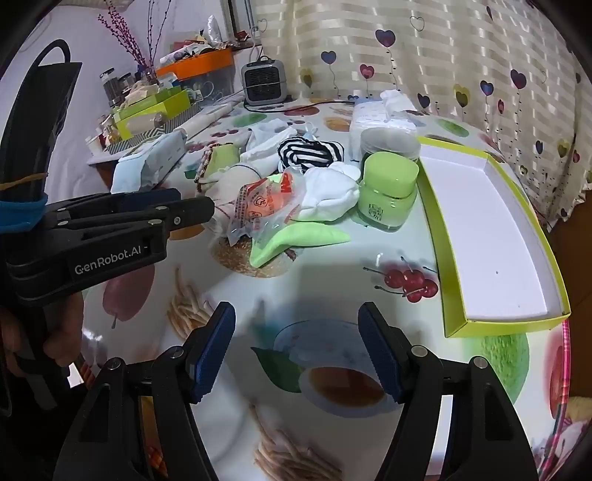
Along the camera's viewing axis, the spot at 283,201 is 7.2 in out.
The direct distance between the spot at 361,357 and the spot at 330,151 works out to 7.4 in.
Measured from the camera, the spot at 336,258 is 7.6 in away.
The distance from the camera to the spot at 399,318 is 6.0 in.
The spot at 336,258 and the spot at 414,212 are 4.2 in apart.
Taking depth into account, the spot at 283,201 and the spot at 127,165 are 11.5 in apart.
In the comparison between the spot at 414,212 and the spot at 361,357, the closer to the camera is the spot at 361,357.
